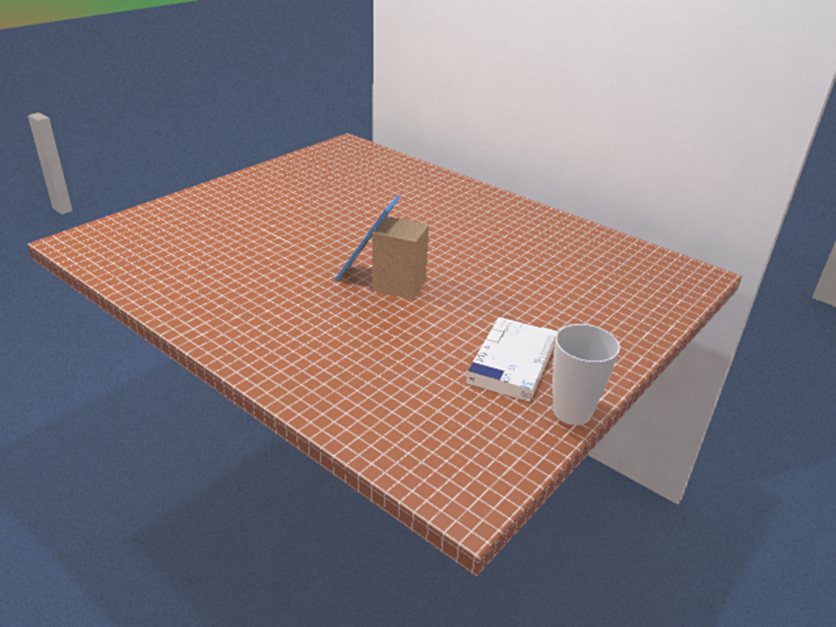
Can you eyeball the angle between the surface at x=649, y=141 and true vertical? 0 degrees
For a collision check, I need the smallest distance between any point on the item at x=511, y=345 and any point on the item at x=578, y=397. 25mm
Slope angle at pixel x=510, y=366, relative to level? 0 degrees
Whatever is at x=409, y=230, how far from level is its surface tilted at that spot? 0 degrees
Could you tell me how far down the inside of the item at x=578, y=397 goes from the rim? 102mm
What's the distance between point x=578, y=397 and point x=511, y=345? 146mm
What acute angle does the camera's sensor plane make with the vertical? 34 degrees
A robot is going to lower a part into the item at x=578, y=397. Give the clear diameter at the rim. 68mm
